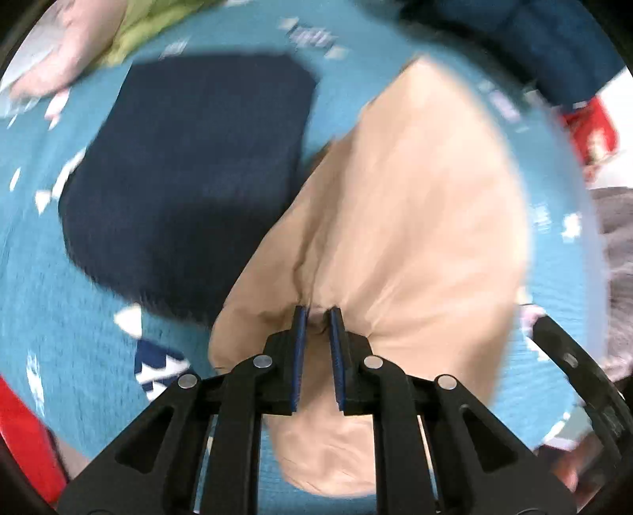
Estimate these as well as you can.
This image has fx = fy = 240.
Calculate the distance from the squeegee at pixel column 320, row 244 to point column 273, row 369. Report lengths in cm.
Not in this picture.

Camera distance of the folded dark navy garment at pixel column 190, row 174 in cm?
17.3

